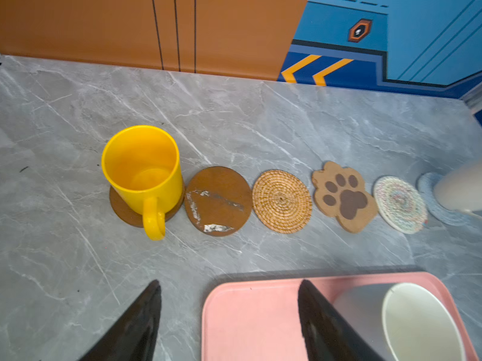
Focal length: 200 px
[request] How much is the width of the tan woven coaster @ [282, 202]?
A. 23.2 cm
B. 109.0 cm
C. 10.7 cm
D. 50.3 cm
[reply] C
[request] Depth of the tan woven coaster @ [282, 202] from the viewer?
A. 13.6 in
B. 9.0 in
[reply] A
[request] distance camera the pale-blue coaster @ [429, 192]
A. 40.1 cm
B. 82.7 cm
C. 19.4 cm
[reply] A
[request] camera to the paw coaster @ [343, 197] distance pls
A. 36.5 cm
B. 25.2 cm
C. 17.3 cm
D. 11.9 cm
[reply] A
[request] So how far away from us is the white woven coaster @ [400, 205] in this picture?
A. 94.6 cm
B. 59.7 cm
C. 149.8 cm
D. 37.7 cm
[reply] D
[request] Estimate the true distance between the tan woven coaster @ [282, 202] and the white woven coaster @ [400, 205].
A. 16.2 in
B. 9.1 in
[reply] B
